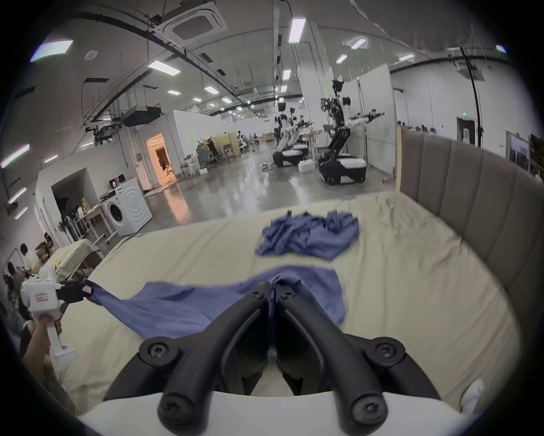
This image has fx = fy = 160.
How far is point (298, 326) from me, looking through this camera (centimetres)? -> ~6.4 centimetres.
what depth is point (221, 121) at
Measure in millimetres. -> ~5874 millimetres.
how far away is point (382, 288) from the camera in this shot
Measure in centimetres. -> ~31.6 centimetres.
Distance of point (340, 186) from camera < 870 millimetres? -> No.
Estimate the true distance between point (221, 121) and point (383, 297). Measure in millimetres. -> ~7436 millimetres.
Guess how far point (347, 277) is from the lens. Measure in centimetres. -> ~38.1 centimetres.
